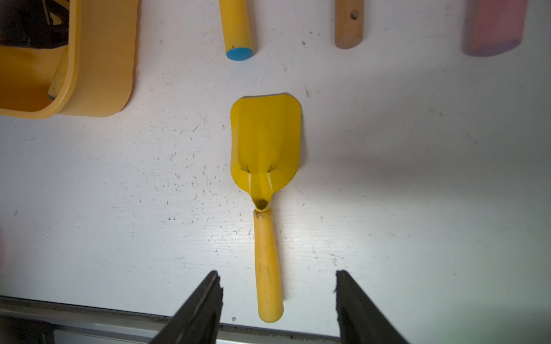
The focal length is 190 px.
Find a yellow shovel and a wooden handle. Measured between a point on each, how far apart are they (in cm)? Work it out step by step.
Yellow shovel: at (265, 117), depth ≈ 17.4 cm
Wooden handle: at (267, 259), depth ≈ 17.3 cm
Gap across the image ≈ 11.9 cm
Depth gap = 17.4 - 17.3 = 0.1 cm
Total distance = √(gap across the image² + depth gap²) = √(11.9² + 0.1²) = 11.9 cm
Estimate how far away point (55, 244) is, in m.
0.254
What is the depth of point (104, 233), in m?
0.237
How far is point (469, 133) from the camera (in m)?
0.161
